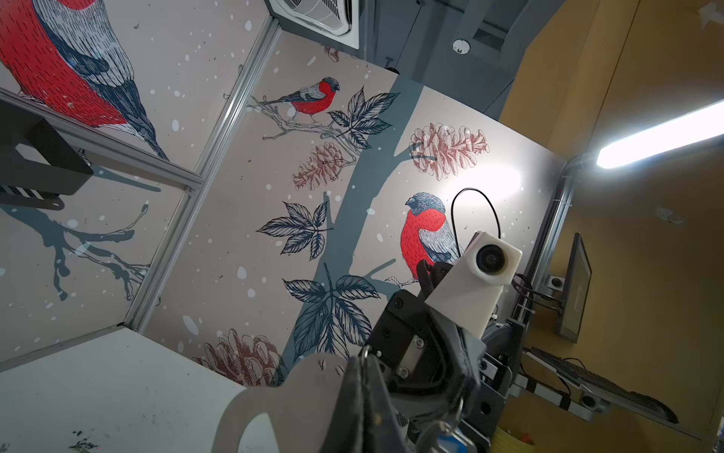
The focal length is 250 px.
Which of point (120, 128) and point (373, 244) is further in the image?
point (373, 244)

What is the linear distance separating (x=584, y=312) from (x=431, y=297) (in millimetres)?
919

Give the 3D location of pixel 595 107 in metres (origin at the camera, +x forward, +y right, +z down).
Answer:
(0.906, 0.837, -0.379)

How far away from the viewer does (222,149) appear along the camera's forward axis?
776 millimetres

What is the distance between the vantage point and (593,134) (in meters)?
0.89

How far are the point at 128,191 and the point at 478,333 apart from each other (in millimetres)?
753

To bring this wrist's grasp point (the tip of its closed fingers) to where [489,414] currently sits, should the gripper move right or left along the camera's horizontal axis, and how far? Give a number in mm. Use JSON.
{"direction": "right", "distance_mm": 89}

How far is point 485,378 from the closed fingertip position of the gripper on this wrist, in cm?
14.8

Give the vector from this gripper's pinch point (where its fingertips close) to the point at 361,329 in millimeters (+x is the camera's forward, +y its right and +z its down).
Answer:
(641, 3, 242)

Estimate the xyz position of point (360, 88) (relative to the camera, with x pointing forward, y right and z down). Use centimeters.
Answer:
(77.6, 0.1, -37.7)

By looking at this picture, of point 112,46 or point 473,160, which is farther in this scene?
point 473,160

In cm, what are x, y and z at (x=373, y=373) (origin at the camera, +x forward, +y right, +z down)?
(8.2, 0.4, 4.6)

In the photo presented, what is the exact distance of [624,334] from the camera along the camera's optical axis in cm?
81.2

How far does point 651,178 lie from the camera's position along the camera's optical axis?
33.76 inches

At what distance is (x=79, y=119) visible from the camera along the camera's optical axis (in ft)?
1.48

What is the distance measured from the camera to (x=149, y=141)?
0.59 metres

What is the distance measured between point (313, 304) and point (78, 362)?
0.50 metres

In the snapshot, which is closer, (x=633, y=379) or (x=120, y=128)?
(x=120, y=128)

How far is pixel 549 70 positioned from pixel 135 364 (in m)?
1.78

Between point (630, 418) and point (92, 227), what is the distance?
1.53 m

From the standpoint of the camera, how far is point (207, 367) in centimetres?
74.0

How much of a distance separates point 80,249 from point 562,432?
1331 mm

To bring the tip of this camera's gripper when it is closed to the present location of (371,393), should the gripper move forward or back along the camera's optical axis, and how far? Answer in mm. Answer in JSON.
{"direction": "back", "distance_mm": 21}

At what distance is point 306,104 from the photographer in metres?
0.78

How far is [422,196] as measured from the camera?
29.79 inches

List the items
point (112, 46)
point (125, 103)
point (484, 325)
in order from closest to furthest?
1. point (484, 325)
2. point (112, 46)
3. point (125, 103)

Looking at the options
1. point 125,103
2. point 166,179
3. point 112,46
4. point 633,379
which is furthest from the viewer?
point 633,379
